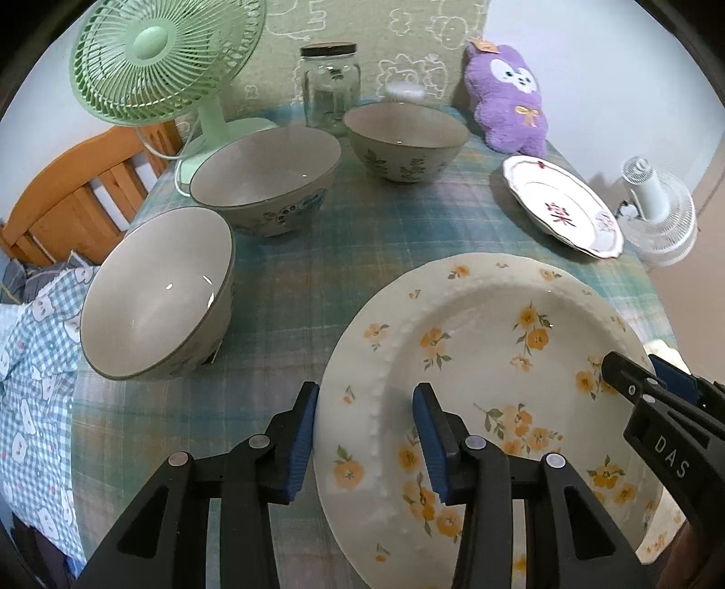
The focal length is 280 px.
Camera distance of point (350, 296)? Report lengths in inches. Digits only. 8.2
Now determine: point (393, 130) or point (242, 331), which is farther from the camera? point (393, 130)
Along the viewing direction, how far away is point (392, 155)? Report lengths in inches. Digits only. 8.3
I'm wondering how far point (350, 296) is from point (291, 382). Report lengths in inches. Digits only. 3.0
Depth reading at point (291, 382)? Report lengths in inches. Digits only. 7.0
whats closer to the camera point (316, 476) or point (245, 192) point (316, 476)
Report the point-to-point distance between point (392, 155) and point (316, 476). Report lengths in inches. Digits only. 9.3
